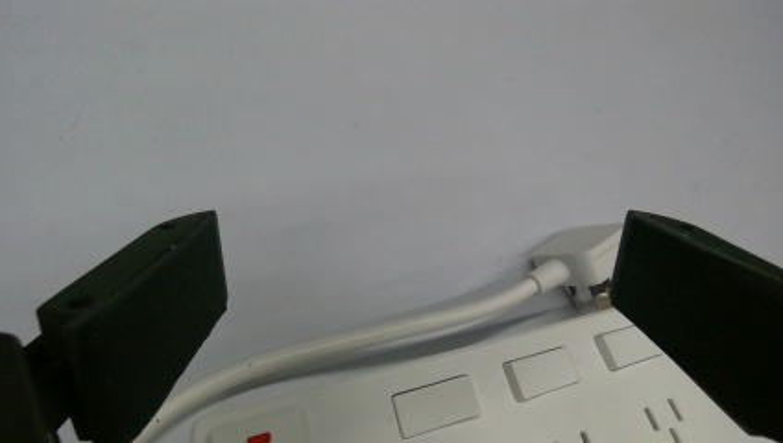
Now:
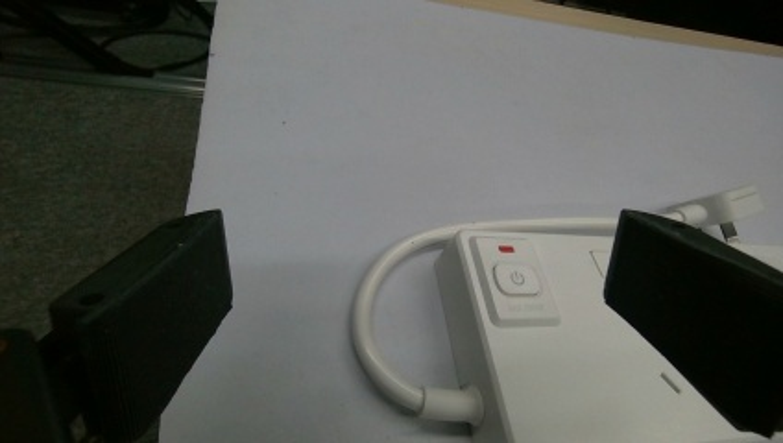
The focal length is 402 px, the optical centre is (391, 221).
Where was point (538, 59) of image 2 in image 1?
[393, 47]
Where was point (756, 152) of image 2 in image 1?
[653, 134]
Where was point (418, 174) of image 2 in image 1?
hidden
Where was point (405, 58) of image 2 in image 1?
[198, 84]
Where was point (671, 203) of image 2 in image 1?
[543, 239]
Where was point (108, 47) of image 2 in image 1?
out of view
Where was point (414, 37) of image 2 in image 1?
[218, 45]
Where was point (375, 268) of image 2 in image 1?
out of view
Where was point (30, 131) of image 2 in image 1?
out of view
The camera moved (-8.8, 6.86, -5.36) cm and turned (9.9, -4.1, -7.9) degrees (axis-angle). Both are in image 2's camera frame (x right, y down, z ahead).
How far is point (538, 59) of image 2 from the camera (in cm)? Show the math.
In image 1: (393, 47)
Lens distortion: small
Corrected for the turn = (393, 47) rotated by (-9.9, 4.1, 7.9) degrees = (439, 127)
Disparity in x = 439 - 538 = -99 px
Pixels from centre = 439 - 391 = 48 px
Depth = (focal length * move right - pixels from centre * move ahead) / disparity = (402 * (-8.8) - 48 * (-5.36)) / (-99) = (-3537.6 - (-257.28)) / (-99) = -3280.32 / (-99) = 33.1 cm
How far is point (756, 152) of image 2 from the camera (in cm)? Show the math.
In image 1: (653, 134)
Lens distortion: small
Corrected for the turn = (653, 134) rotated by (-9.9, 4.1, 7.9) degrees = (697, 242)
Disparity in y = 242 - 152 = 90 px
Pixels from centre = 242 - 221 = 21 px
Depth = (focal length * move down - pixels from centre * move ahead) / disparity = (402 * 6.86 - 21 * (-5.36)) / 90 = (2757.72 - (-112.56)) / 90 = 2870.28 / 90 = 31.9 cm
